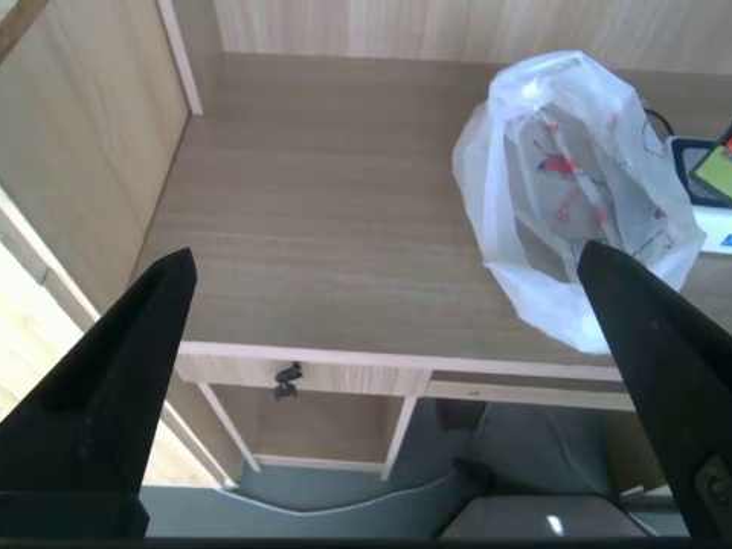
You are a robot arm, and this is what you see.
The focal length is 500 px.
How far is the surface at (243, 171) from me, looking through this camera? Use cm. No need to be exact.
about 59 cm
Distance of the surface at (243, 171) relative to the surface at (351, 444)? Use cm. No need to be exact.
about 61 cm
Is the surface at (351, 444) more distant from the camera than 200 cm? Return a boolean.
false
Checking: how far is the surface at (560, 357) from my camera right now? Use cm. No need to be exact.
about 47 cm
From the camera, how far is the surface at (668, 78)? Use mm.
about 728 mm
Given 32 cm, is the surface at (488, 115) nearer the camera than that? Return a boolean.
false
